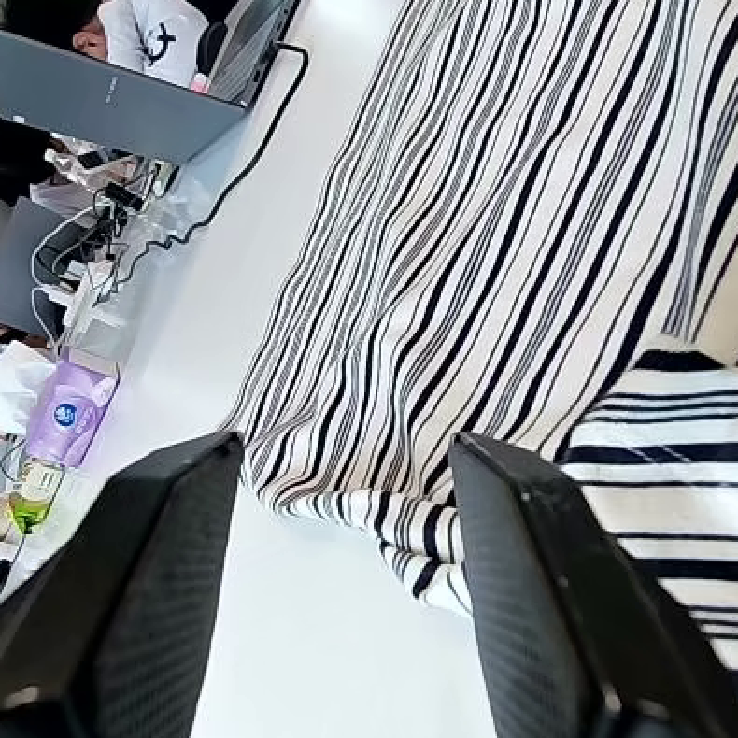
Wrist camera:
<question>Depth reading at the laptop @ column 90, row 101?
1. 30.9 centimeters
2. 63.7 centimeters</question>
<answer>2</answer>
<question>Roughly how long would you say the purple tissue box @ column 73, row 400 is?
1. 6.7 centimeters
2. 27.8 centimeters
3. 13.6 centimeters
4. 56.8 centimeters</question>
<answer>3</answer>
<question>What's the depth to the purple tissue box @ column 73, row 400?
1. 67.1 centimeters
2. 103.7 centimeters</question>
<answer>1</answer>
